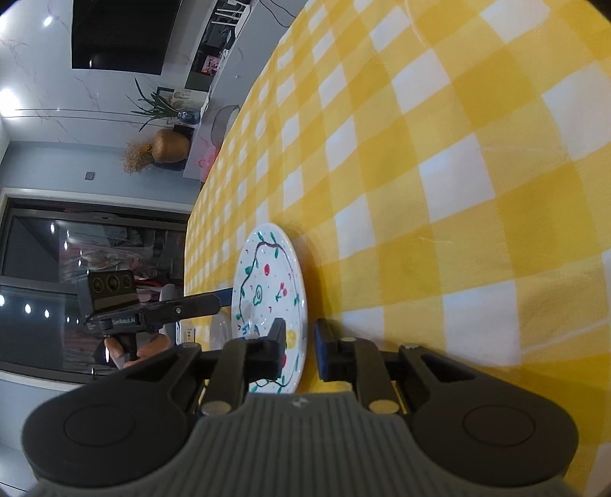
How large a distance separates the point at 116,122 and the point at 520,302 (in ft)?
8.953

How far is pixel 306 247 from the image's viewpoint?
188 millimetres

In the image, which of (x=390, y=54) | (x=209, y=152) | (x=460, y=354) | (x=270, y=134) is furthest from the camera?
(x=209, y=152)

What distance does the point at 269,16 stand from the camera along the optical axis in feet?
3.499

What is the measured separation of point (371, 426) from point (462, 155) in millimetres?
97

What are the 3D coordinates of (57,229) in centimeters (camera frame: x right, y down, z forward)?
(-259.1, -29.2, 220.0)

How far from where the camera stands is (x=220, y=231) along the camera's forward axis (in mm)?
404

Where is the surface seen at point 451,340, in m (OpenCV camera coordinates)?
(0.055, 0.031, 0.092)

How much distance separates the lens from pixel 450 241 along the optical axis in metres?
0.097

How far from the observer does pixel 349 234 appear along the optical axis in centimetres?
14.9

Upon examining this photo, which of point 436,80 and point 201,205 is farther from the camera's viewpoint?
point 201,205

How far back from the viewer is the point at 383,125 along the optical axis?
130 mm

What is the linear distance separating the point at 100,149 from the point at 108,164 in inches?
8.01

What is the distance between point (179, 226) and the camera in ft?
8.958

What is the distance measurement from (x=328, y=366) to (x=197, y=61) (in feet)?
6.983

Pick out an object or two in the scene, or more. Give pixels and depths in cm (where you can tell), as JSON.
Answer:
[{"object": "clear bowl", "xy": [219, 335]}, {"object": "dark screen", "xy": [122, 34]}, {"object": "golden vase", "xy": [172, 147], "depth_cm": 214.2}]

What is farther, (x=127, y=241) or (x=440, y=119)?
(x=127, y=241)

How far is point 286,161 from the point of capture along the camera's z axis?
22.6cm
